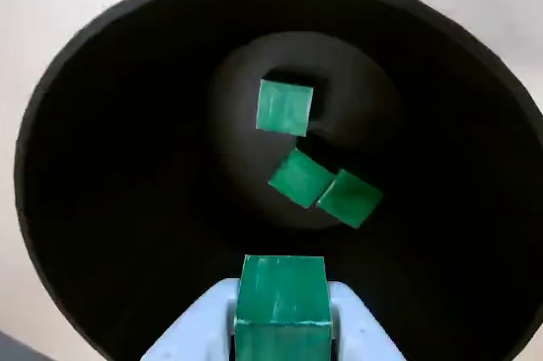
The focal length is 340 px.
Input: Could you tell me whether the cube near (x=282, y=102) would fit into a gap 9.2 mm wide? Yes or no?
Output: no
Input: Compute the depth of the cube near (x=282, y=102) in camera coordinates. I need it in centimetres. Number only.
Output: 14.7
